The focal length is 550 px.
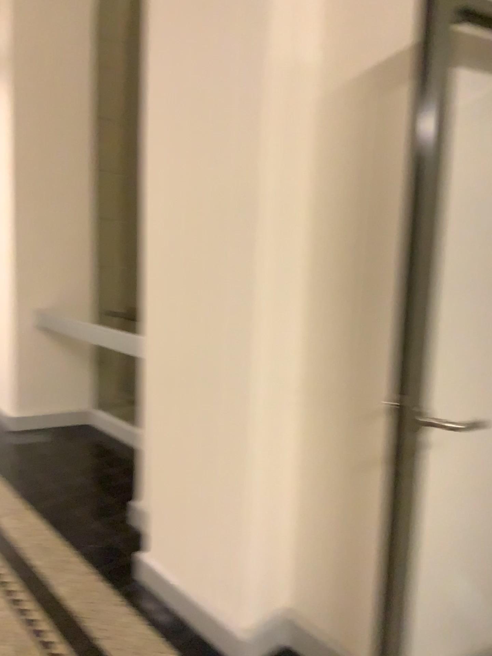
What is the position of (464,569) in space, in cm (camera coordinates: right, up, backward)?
(72, -81, -182)

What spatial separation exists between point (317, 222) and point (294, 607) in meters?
1.43

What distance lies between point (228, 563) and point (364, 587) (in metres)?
0.50

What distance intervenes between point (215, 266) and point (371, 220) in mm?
573

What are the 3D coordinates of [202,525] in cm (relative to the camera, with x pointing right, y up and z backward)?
(-17, -77, -212)

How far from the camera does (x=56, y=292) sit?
4305mm

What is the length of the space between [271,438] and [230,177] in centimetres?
91

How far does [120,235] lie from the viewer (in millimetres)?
4609

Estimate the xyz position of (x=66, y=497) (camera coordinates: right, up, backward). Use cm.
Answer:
(-105, -100, -319)

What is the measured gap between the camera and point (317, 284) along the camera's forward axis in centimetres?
191

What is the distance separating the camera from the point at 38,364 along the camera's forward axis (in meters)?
4.25

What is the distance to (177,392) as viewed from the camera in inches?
86.0

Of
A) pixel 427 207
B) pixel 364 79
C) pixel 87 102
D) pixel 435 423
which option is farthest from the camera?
pixel 87 102

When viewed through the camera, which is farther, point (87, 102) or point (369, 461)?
point (87, 102)

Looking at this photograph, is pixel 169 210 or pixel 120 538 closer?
pixel 169 210

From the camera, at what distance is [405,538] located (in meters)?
1.47

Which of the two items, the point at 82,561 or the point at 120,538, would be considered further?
the point at 120,538

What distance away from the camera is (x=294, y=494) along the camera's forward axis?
204 cm

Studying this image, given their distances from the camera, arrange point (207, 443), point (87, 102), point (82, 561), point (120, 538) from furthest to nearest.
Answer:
point (87, 102) → point (120, 538) → point (82, 561) → point (207, 443)

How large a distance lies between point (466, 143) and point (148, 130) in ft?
4.13

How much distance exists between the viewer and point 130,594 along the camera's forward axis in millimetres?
2354

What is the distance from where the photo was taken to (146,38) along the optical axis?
222 cm

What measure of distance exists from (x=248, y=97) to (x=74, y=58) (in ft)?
9.94
